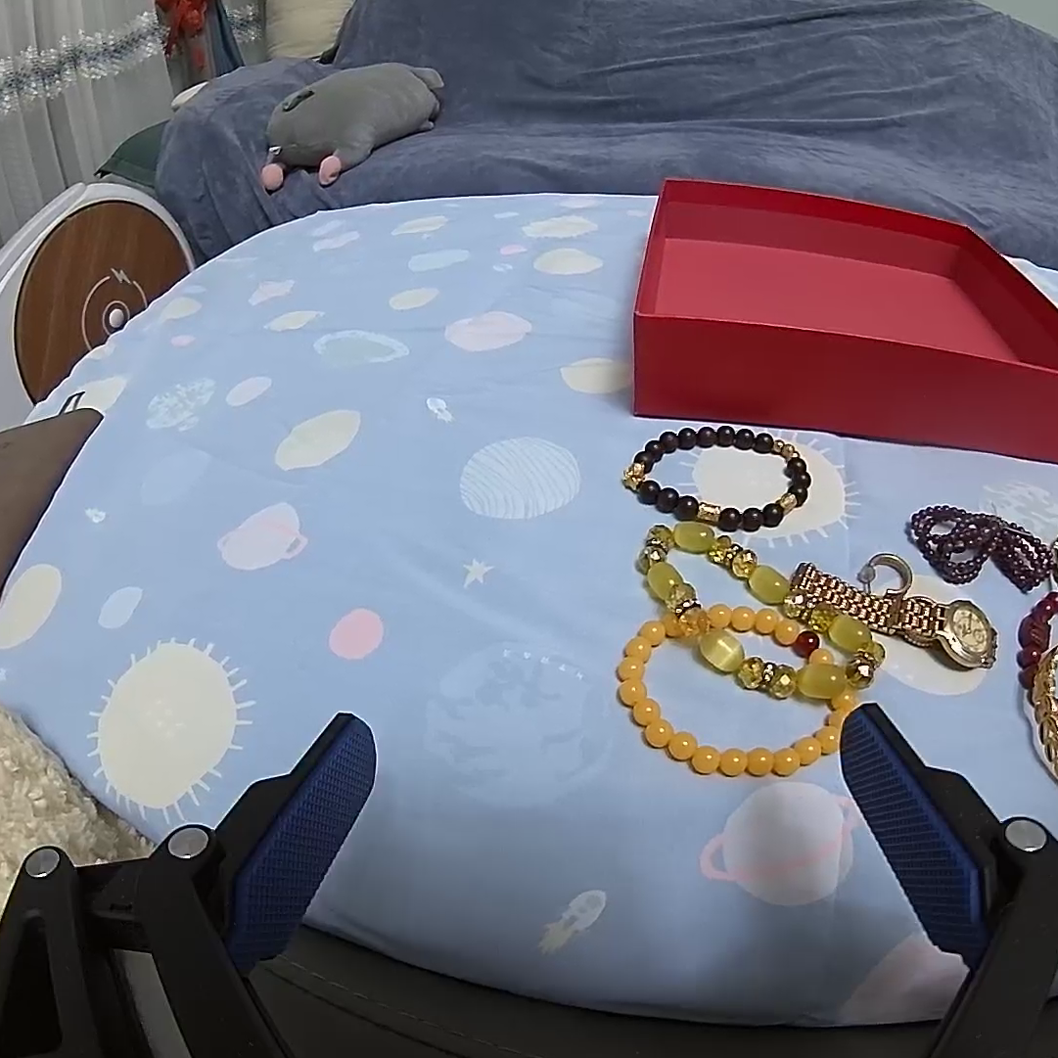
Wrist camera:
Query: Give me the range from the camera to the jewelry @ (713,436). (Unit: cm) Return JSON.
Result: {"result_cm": 23.9}
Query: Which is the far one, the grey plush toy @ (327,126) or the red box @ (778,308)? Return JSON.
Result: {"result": "grey plush toy"}
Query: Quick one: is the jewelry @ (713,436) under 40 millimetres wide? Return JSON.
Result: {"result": false}
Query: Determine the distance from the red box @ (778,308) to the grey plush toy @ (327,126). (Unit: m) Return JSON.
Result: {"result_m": 1.035}
